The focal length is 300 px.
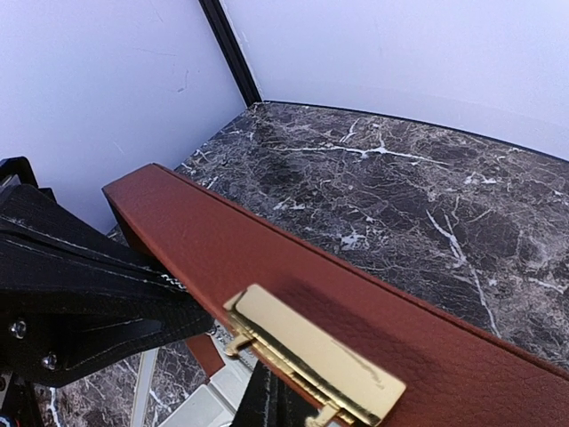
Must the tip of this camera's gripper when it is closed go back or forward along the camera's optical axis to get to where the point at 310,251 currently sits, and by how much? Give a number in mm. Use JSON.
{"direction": "back", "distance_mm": 22}

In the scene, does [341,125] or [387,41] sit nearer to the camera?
[387,41]

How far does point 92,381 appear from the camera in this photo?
30.1 centimetres

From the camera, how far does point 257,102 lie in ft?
2.171

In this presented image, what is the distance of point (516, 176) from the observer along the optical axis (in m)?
0.300

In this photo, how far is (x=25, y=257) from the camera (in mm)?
63

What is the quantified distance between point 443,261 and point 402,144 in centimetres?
20.2

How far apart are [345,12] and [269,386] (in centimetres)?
50.1

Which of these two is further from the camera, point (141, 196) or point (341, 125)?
point (341, 125)

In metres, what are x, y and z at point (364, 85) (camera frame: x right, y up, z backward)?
(0.155, 0.224, -0.485)

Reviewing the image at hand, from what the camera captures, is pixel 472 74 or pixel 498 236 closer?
pixel 498 236

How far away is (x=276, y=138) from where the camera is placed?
52.8 cm

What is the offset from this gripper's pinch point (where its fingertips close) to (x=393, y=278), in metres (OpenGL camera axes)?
(0.115, -0.012, -0.188)

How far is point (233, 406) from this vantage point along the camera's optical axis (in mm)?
191

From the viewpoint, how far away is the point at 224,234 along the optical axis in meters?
0.082

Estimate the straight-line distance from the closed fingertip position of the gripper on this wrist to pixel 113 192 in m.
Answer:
0.096

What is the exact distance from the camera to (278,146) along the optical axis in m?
0.509

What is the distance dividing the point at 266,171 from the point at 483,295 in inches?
13.65

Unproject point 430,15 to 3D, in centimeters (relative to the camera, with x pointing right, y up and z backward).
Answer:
(20.9, 26.9, -31.6)

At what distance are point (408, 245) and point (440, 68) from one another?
27.2 cm

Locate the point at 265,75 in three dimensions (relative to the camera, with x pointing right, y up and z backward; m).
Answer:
(-0.024, 0.311, -0.635)

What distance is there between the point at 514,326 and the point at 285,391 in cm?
25.2

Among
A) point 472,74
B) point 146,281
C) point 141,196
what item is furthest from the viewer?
point 472,74

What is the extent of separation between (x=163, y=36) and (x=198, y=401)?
0.614 metres

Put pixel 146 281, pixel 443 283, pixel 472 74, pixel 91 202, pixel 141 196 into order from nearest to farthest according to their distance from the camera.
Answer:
pixel 146 281 < pixel 141 196 < pixel 443 283 < pixel 472 74 < pixel 91 202

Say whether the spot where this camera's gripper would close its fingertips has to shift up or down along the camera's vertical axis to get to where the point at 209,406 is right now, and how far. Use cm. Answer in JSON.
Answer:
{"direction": "down", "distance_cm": 10.8}

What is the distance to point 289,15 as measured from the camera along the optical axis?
1.546 feet
